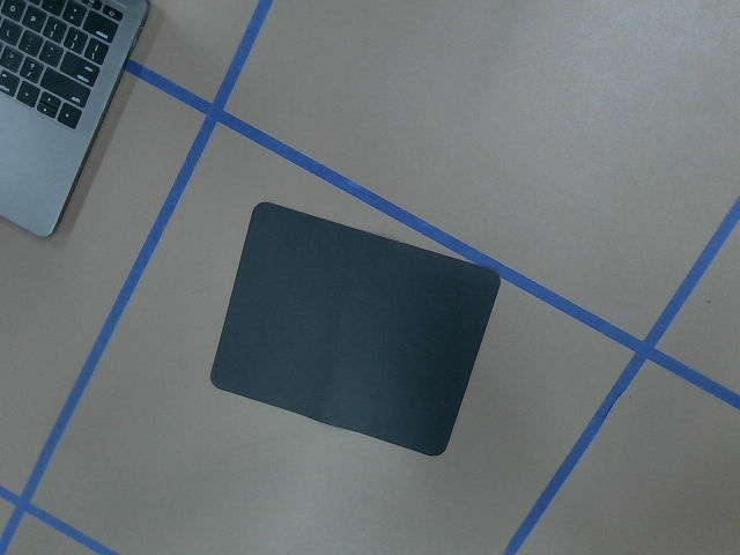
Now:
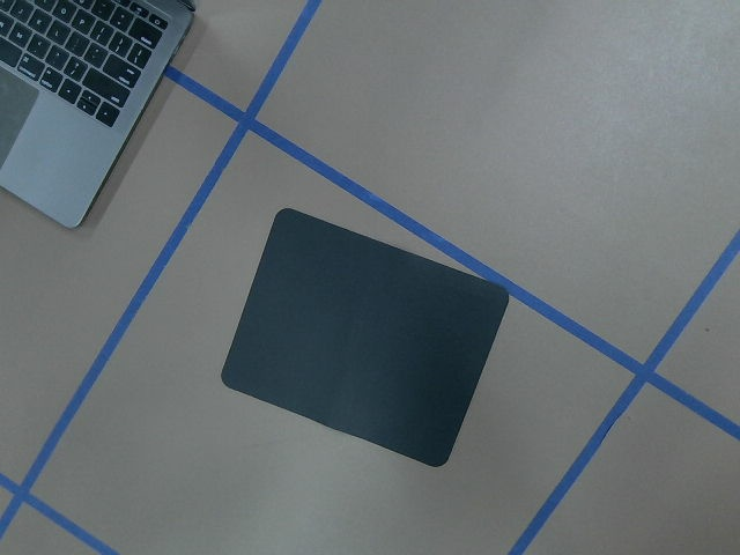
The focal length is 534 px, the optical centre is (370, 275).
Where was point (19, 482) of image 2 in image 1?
[18, 493]
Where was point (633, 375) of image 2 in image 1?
[632, 352]
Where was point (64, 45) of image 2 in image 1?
[17, 46]
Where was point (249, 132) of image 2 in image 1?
[218, 124]
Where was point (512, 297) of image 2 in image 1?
[504, 280]
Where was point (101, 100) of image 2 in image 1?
[61, 101]
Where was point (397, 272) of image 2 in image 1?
[382, 261]
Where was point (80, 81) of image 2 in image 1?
[38, 83]
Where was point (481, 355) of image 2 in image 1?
[474, 341]
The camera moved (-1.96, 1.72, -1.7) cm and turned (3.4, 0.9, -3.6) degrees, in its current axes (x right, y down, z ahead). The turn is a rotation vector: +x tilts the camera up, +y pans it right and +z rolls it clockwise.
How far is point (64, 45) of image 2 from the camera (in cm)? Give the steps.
In image 1: (17, 46)
Lens distortion: small
Corrected for the turn = (17, 46) rotated by (-3.4, -0.9, 3.6) degrees = (28, 59)
Shift in x = 28 − 64 = -36 px
Pixels from centre = 28 − 370 = -342 px
Depth = (focal length × move right − pixels from centre × move ahead) / shift = (534 × (-1.96) − (-342) × (-1.7)) / (-36) = (-1046.64 − 581.4) / (-36) = -1628.04 / (-36) = 45.2 cm
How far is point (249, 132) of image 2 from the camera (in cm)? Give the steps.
In image 1: (218, 124)
Lens distortion: small
Corrected for the turn = (218, 124) rotated by (-3.4, -0.9, 3.6) degrees = (220, 148)
Shift in x = 220 − 249 = -29 px
Pixels from centre = 220 − 370 = -150 px
Depth = (focal length × move right − pixels from centre × move ahead) / shift = (534 × (-1.96) − (-150) × (-1.7)) / (-29) = (-1046.64 − 255) / (-29) = -1301.64 / (-29) = 44.9 cm
